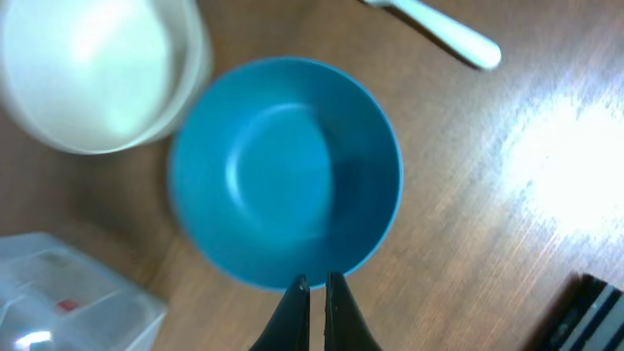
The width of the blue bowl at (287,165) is 7.0 inches.
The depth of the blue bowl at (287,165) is 11.4 inches.
